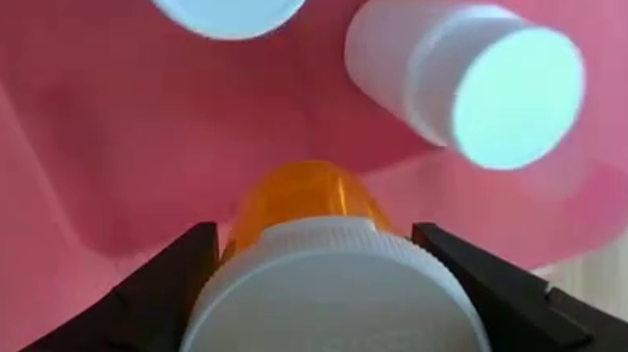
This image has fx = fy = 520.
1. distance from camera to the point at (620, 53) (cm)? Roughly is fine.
22 centimeters
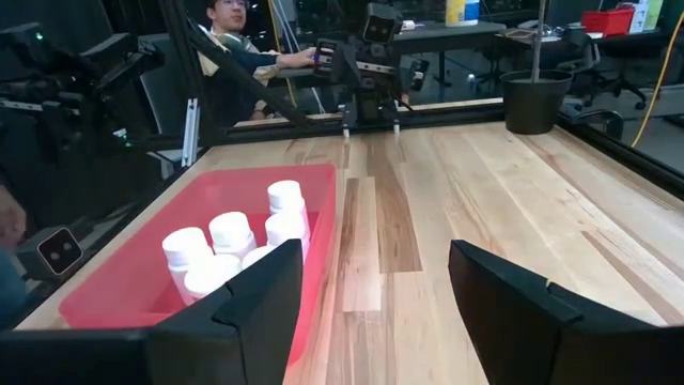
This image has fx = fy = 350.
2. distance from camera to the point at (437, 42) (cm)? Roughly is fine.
114 centimeters
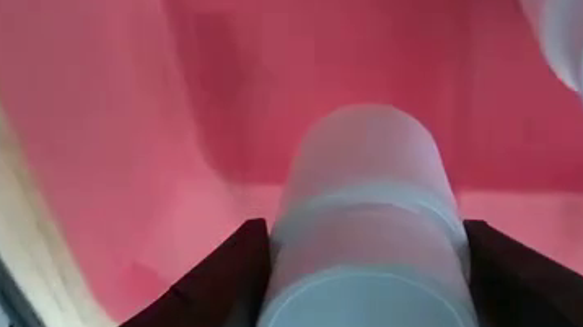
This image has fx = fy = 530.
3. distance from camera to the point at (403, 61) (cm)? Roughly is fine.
16 centimeters
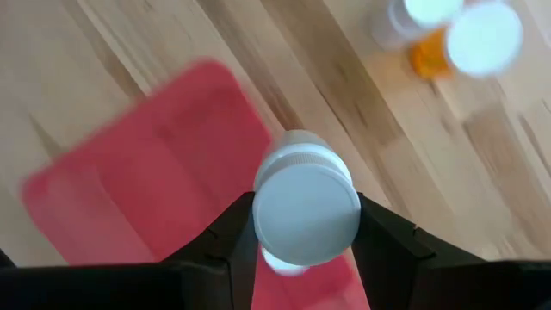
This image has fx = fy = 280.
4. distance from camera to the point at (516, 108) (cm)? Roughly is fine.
24 centimeters
